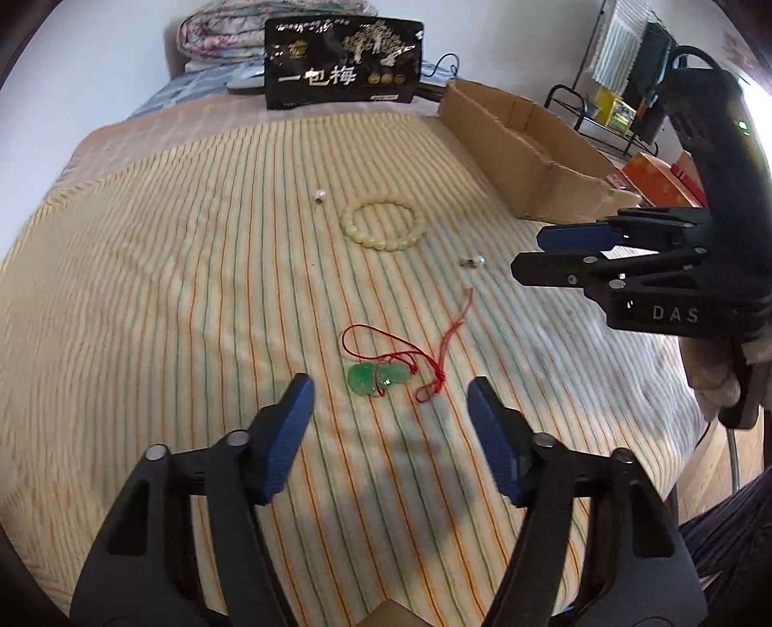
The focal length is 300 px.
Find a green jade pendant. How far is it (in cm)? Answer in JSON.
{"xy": [392, 373], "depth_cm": 14.4}
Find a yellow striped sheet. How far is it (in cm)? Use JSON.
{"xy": [167, 293], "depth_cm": 14.7}
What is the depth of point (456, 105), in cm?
29.3
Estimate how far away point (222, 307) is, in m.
0.150
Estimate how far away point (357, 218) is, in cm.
20.5
